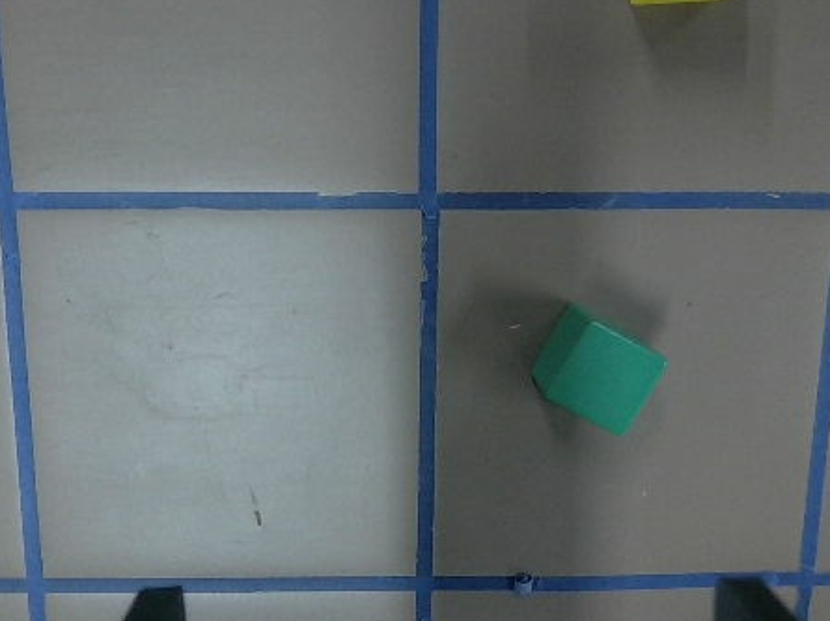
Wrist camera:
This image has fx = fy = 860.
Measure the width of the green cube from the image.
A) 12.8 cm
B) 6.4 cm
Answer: B
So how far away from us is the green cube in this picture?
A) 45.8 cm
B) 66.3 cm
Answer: A
